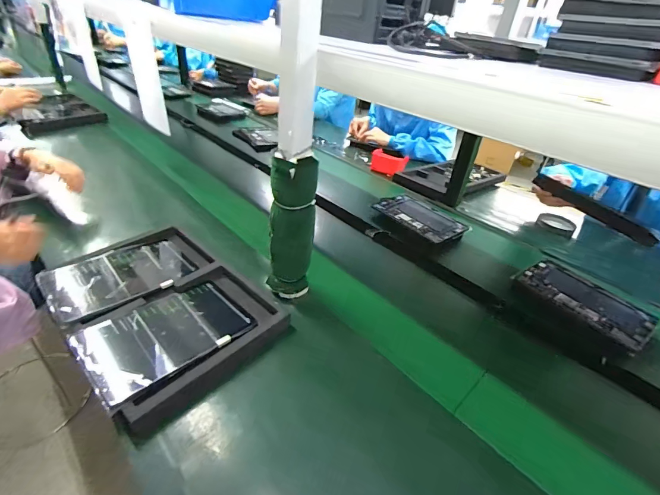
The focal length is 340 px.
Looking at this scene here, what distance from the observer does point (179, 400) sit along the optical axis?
1.689 ft

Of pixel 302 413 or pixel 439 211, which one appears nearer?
pixel 302 413

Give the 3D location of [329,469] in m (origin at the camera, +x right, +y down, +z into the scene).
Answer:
(0.000, 0.371, 0.579)

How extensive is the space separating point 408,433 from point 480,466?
11.7 centimetres

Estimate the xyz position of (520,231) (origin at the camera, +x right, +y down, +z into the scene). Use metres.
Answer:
(0.682, -0.059, 1.232)

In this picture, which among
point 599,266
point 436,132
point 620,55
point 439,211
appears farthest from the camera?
point 436,132

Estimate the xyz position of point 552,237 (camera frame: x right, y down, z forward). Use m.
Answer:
(0.760, -0.036, 1.176)

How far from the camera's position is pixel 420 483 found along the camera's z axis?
0.574 meters

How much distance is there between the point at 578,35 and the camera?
1.890ft

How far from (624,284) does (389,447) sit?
100.3 centimetres

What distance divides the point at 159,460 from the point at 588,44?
2.988ft

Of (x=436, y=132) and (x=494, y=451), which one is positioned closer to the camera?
(x=494, y=451)

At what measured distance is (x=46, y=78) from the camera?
202.6cm

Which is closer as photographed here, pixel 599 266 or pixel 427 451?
pixel 427 451

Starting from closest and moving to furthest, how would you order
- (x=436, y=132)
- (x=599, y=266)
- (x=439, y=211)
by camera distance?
(x=439, y=211)
(x=599, y=266)
(x=436, y=132)

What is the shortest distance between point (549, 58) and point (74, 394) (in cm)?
164.2

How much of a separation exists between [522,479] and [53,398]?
1.427 meters

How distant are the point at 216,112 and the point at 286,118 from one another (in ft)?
4.268

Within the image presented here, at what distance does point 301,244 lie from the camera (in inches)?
25.12

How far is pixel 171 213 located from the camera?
1.229m

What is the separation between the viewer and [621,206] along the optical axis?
1.055 m

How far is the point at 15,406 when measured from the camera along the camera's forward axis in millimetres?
1165

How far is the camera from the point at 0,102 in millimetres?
1160
